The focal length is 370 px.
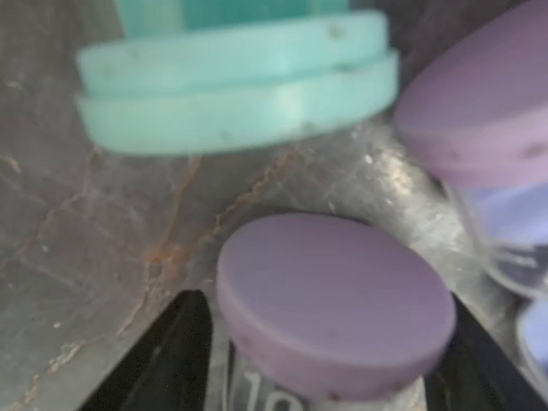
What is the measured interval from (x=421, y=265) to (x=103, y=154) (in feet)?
0.25

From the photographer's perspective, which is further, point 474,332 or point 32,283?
point 32,283

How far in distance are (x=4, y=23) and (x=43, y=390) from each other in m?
0.08

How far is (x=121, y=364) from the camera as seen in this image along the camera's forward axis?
70mm

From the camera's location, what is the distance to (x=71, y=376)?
100mm

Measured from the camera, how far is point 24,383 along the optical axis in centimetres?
10.0

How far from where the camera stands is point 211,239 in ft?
0.31

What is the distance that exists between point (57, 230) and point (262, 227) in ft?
0.16

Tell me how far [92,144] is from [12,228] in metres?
0.03

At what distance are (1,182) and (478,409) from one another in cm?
11.1

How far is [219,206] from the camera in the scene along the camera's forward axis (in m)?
0.09

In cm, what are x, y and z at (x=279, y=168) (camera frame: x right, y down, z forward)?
(0.2, -0.8, 9.1)

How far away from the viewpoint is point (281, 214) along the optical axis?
9.2 cm

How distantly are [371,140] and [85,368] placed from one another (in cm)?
9.1

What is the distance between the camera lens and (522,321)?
0.09 meters

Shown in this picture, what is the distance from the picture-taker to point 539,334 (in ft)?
0.29

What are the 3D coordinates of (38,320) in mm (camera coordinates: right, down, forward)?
(-58, 27, 97)

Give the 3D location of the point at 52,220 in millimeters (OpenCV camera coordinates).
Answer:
(-52, 4, 93)

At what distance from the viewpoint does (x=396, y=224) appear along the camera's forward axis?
0.09m

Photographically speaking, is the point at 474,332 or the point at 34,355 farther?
the point at 34,355

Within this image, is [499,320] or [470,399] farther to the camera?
[499,320]
